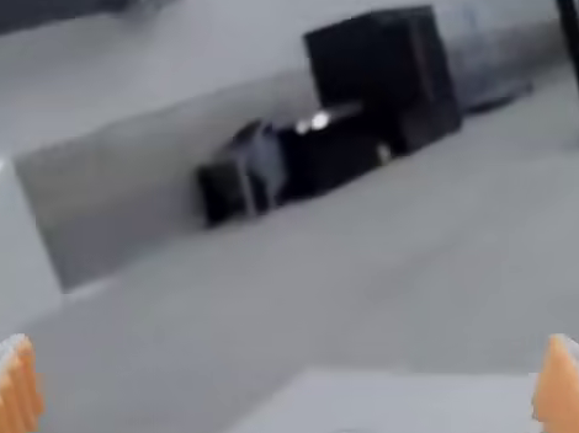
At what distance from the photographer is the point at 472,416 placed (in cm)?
109.5

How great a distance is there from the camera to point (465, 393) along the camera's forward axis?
118.4 cm

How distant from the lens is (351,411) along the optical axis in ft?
4.053

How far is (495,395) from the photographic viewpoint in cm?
113.7

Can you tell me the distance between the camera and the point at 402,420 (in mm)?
1157

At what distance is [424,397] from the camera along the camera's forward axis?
3.982 feet
